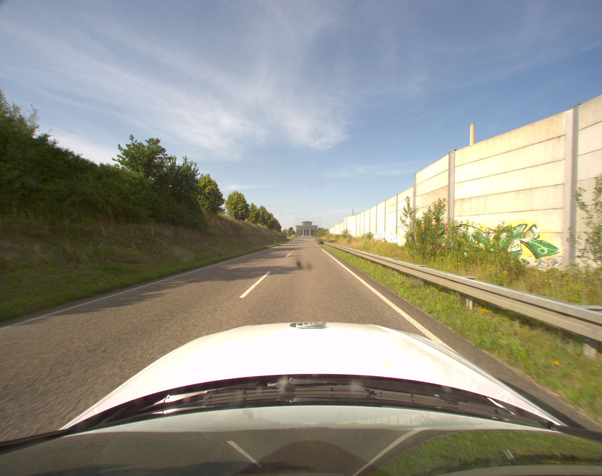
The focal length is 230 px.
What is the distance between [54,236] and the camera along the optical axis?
32.8ft

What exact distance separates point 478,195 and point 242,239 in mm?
30006

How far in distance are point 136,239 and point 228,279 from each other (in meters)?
10.0

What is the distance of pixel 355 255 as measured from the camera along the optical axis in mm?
16092

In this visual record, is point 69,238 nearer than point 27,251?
No

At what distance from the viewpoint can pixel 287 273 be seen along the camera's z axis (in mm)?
9529

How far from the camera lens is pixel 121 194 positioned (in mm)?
14603

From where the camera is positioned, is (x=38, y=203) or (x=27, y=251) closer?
(x=27, y=251)

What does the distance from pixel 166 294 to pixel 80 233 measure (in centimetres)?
911

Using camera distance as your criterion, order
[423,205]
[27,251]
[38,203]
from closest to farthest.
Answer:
[27,251] < [38,203] < [423,205]

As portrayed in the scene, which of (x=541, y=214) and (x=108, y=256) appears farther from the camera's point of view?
(x=108, y=256)

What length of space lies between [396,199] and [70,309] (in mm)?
30401

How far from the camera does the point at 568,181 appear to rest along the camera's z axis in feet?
30.4

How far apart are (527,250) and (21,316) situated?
17170mm

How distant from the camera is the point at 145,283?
7.72 metres

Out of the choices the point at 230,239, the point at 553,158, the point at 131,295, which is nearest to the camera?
the point at 131,295

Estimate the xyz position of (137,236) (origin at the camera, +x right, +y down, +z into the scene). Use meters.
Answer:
(-11.01, 0.02, 14.78)

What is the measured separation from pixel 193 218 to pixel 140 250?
1034 cm

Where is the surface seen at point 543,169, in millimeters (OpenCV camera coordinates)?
(10601, -2969, 10040)

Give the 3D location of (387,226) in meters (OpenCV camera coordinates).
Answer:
(11.98, -1.49, 32.88)

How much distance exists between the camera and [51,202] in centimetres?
1121

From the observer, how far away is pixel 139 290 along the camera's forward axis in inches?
264

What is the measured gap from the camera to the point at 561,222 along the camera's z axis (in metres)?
9.45
